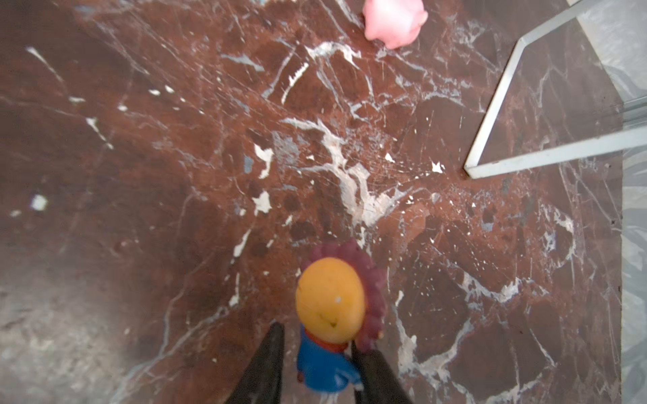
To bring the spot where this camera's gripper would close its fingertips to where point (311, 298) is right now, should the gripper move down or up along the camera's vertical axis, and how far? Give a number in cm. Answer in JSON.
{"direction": "up", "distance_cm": 2.0}

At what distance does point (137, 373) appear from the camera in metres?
0.09

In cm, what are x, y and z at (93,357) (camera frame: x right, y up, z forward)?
(-8.5, -5.5, 8.7)

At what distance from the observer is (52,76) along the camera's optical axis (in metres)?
0.09

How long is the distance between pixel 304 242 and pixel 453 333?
0.458 feet

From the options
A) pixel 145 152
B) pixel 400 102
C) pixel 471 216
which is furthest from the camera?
pixel 471 216

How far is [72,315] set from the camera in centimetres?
8.6

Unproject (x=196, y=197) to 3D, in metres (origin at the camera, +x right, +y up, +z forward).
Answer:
(-0.056, 0.003, 0.108)

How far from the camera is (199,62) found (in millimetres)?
114

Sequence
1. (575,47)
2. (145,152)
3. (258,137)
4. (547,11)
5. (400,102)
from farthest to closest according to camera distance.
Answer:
(575,47) > (547,11) > (400,102) > (258,137) > (145,152)

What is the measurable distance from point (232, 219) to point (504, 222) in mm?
246

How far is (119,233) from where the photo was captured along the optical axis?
94 mm

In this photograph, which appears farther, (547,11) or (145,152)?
(547,11)

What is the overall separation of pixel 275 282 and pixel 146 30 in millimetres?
129

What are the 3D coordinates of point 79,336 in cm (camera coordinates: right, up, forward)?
(-8.9, -4.7, 8.6)

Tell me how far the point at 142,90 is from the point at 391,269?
16.5cm

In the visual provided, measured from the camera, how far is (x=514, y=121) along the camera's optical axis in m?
0.24

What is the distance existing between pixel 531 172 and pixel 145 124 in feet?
1.14

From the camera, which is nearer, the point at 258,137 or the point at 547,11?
the point at 258,137

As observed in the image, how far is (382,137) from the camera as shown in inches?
6.37

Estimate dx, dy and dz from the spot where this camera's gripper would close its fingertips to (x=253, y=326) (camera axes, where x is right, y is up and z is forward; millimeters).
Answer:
(-30, -6, 18)

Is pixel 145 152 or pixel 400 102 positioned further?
pixel 400 102

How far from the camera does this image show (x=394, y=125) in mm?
168

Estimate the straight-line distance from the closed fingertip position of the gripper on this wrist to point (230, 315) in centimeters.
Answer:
4.2

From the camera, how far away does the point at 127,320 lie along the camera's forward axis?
0.09m

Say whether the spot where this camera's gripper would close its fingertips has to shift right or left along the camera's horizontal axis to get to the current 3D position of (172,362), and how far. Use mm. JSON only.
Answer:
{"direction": "left", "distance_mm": 60}

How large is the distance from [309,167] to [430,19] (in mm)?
180
